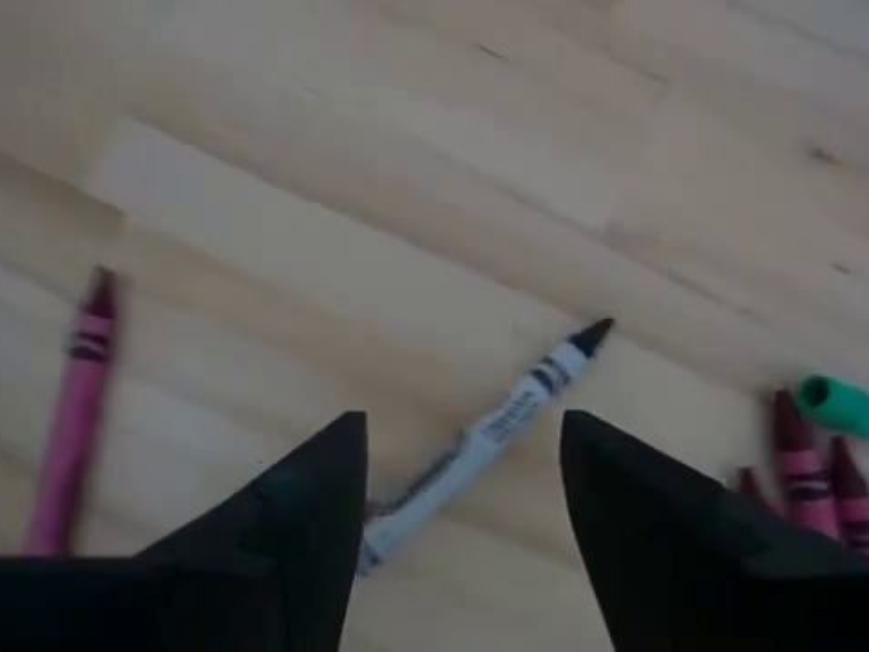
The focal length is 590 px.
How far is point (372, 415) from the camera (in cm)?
14.7
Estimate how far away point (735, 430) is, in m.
0.146
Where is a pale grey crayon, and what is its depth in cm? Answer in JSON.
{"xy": [484, 441], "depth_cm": 14.5}
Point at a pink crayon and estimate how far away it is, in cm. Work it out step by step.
Pixel: (71, 421)
Edge pixels: (57, 409), (101, 419)
Size in the image = sqrt((101 - 57)**2 + (419 - 409)**2) = 45 px
Real size ~ 1.1 cm
Depth = focal length * real size / size in the image = 590 * 1.1 / 45 = 14.4 cm
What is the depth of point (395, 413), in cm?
14.7
